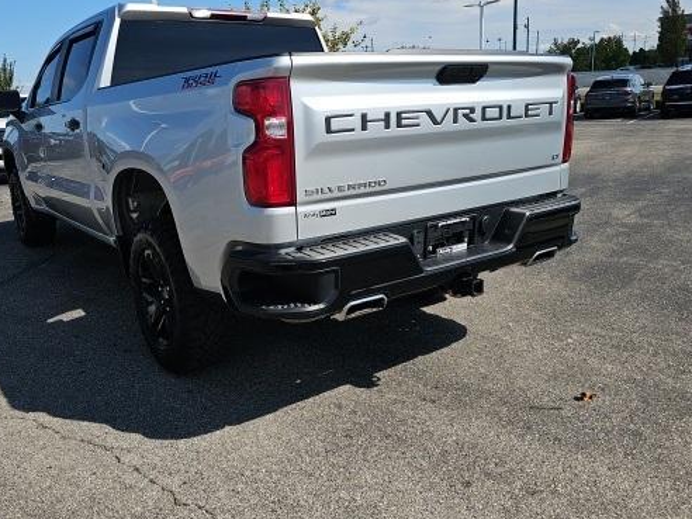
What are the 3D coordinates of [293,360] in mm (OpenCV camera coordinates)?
(-314, 599, 3921)

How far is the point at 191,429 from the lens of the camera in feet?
10.4

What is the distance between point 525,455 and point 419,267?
93cm

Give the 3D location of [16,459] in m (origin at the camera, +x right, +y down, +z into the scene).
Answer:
(-1.49, 0.90, 2.96)

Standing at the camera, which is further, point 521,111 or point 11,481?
point 521,111

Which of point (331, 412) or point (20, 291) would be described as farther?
point (20, 291)

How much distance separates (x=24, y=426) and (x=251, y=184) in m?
1.74

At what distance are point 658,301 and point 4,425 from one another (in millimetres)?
4258

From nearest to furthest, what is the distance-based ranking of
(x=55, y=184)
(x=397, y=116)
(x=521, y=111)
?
(x=397, y=116) → (x=521, y=111) → (x=55, y=184)

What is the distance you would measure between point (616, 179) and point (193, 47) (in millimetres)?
7847

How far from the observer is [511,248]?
3.50 m

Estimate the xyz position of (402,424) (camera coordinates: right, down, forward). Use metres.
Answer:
(0.27, 0.78, 3.18)

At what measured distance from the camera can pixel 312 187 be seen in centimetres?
280

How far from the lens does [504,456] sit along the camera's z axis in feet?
9.51

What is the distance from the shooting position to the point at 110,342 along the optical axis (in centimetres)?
430

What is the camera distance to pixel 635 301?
4.82 meters

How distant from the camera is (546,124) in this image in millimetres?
3791

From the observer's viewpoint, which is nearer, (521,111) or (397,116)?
(397,116)

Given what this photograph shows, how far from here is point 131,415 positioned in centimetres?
334

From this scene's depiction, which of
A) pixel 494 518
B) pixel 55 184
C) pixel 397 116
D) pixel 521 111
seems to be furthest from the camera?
pixel 55 184

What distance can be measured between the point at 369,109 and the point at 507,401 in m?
1.63

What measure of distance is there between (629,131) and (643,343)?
16851 mm

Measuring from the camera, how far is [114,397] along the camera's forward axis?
354cm
